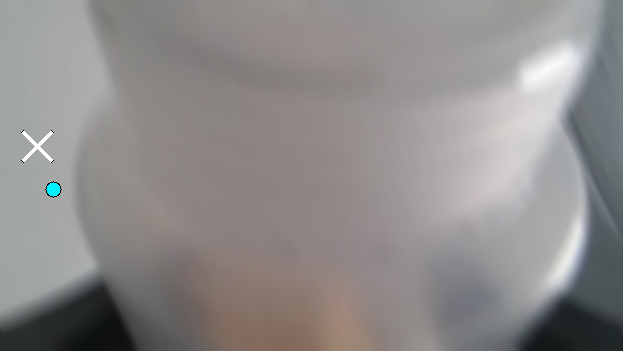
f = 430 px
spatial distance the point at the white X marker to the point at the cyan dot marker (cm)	2.9
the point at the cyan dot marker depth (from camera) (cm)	27.6
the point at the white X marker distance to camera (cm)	27.3
